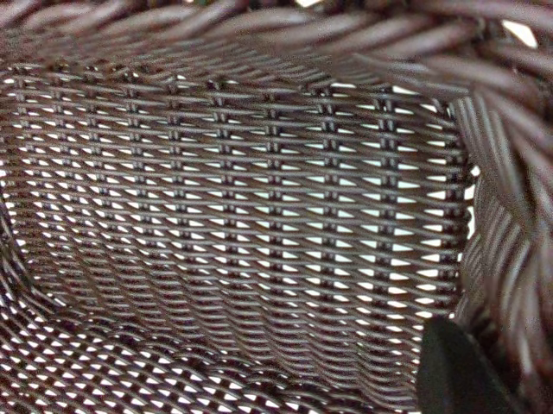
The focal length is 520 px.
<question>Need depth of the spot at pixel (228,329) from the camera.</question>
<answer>Roughly 0.239 m</answer>
